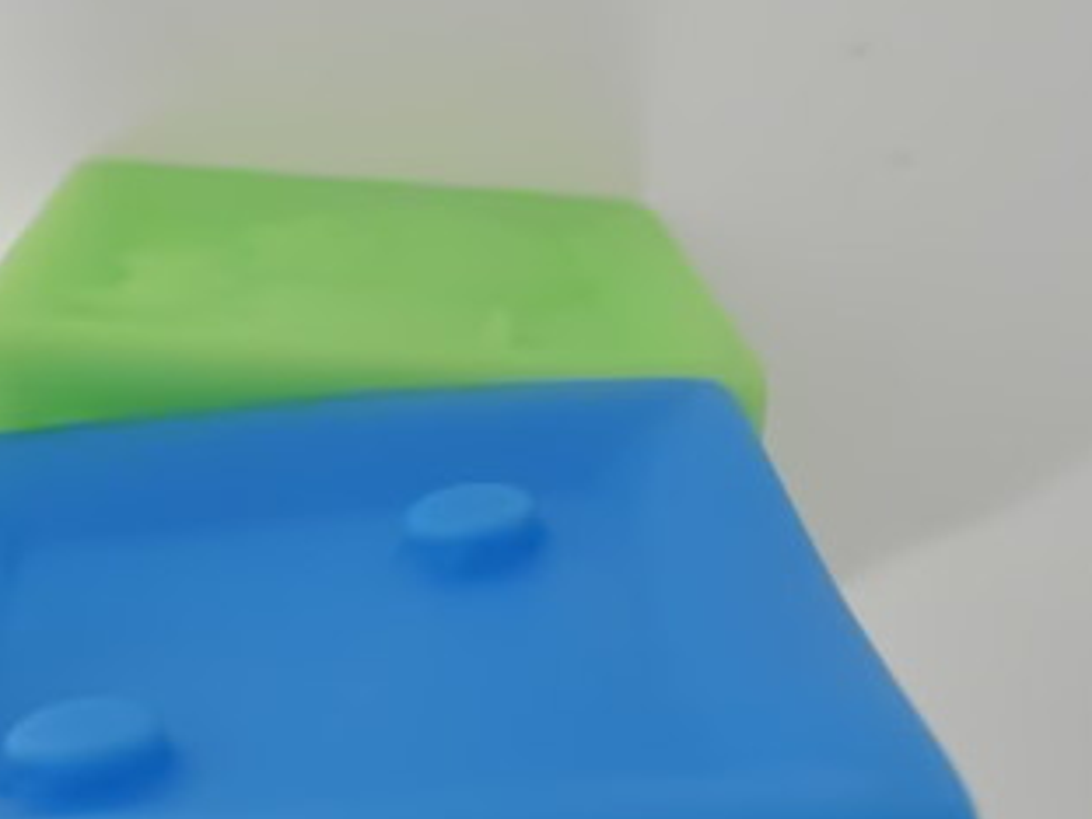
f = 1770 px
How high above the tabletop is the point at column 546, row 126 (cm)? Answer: 0.0
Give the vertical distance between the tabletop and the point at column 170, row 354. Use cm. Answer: 5.1
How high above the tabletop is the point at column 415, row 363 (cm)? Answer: 5.0
